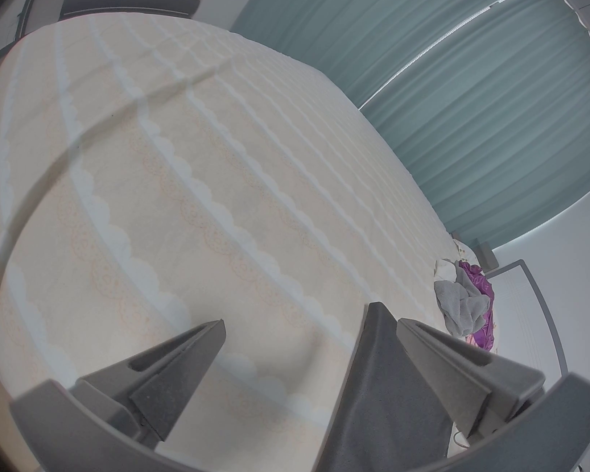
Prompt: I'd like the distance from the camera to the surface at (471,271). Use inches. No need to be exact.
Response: 18 in

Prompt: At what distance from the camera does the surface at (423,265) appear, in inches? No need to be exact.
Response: 16 in

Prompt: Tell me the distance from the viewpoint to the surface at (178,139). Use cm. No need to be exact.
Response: 16 cm

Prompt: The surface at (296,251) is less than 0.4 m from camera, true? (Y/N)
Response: Y

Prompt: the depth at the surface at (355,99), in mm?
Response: 1195 mm

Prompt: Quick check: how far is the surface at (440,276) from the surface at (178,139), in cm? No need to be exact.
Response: 61 cm

